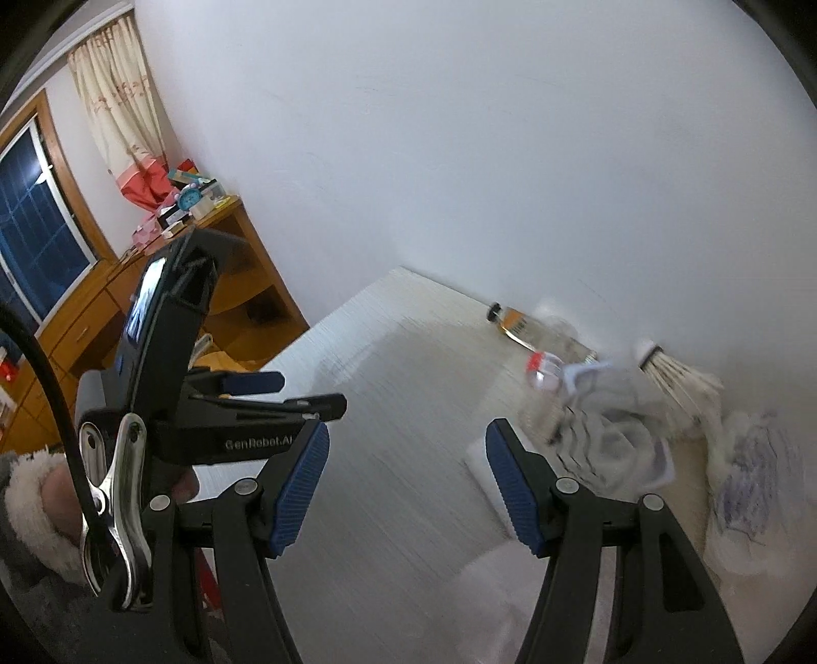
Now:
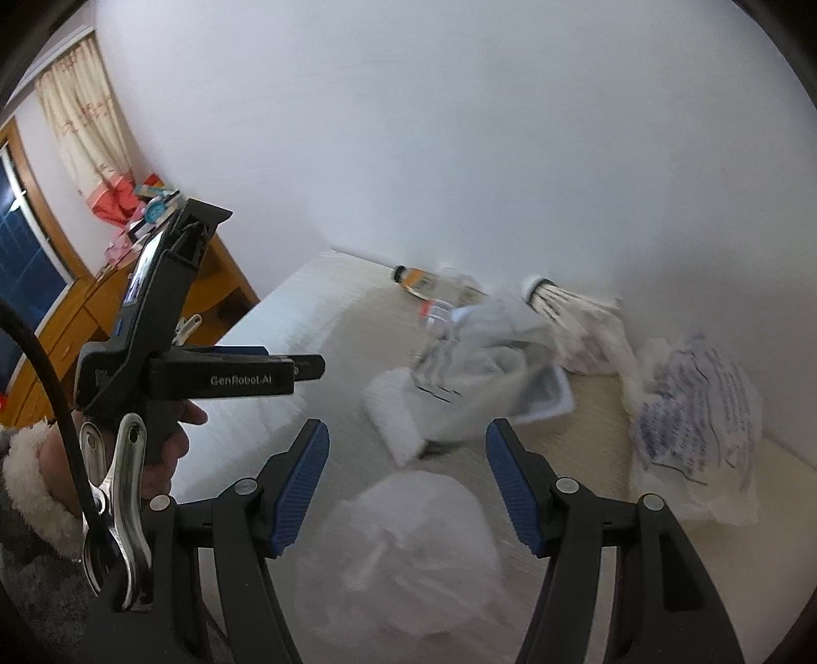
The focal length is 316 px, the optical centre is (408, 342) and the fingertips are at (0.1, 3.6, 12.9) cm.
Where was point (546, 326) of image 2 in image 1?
[663, 400]
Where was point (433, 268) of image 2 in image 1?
[532, 310]
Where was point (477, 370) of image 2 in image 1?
[615, 449]
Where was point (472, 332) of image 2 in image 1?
[596, 401]
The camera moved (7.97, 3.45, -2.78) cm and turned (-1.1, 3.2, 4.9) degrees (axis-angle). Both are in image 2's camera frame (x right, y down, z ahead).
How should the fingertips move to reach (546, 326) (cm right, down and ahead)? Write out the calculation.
In image 1: (663, 400)
Lens distortion: too large to triangulate
Estimated depth ~ 20.2 cm
Right of the camera ~ 9.4 cm
Down from the camera ~ -1.1 cm
From the fingertips = (right, down, depth) - fingertips = (9.4, -1.1, 20.2) - (0.1, 3.6, 12.9) = (9.3, -4.7, 7.3) cm
If I closed now, would that point be between the fingertips? no
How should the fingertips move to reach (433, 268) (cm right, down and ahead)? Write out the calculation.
In image 1: (532, 310)
Lens distortion: too large to triangulate
Estimated depth ~ 35.0 cm
Right of the camera ~ 2.8 cm
Down from the camera ~ -8.4 cm
From the fingertips = (right, down, depth) - fingertips = (2.8, -8.4, 35.0) - (0.1, 3.6, 12.9) = (2.7, -12.0, 22.1) cm
If I closed now, would that point be between the fingertips? no
